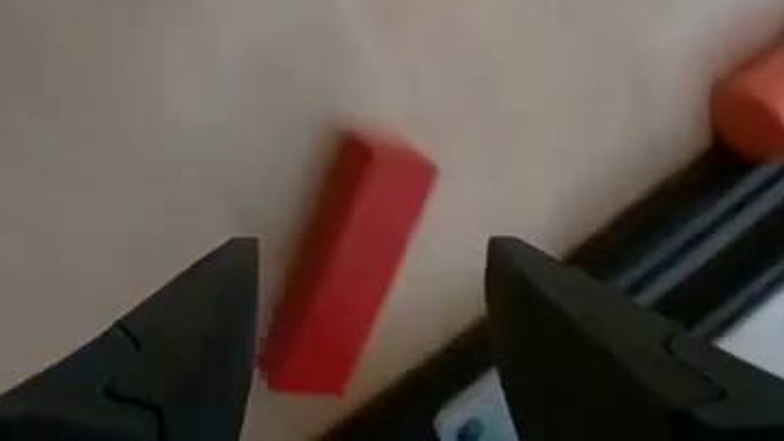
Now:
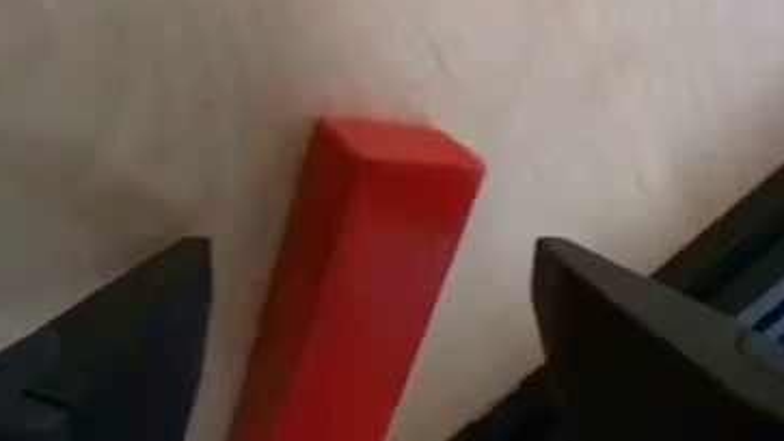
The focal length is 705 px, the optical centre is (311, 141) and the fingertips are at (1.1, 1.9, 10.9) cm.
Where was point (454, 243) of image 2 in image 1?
[418, 218]
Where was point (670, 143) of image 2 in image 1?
[556, 187]
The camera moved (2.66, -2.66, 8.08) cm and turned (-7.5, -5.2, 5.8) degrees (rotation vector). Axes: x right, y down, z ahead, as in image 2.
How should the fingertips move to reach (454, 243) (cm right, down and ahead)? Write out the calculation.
Match in image 1: (418, 218)
Lens distortion: small
Without the rotation = (418, 218) rotated by (7.5, 5.2, -5.8) degrees = (487, 111)
Disparity in y = 111 - 243 = -132 px
Pixels from centre = 111 - 141 = -30 px
Depth = (focal length * move down - pixels from centre * move ahead) / disparity = (705 * (-2.66) - (-30) * 8.08) / (-132) = (-1875.3 - (-242.4)) / (-132) = -1632.9 / (-132) = 12.4 cm
Right of the camera = (x - centre x) * depth / focal length = (454 - 311) * 12.4 / 705 = 2.5 cm
Down from the camera = (y - centre y) * depth / focal length = (243 - 141) * 12.4 / 705 = 1.8 cm
From the fingertips = (right, down, depth) - fingertips = (2.5, 1.8, 12.4) - (1.1, 1.9, 10.9) = (1.4, -0.1, 1.5) cm
Is that point where the fingertips would close? maybe
